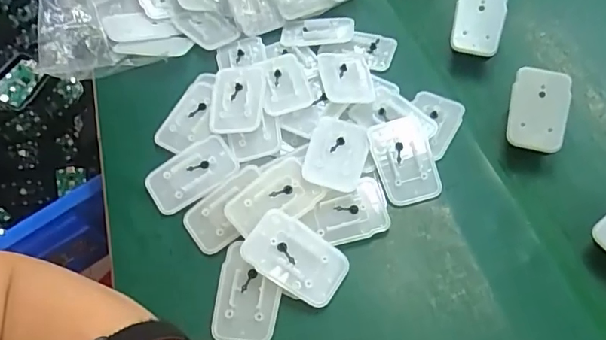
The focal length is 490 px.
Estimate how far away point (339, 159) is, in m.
0.370
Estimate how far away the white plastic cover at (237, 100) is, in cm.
41.1
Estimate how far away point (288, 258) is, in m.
0.332
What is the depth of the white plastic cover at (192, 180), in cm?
37.8
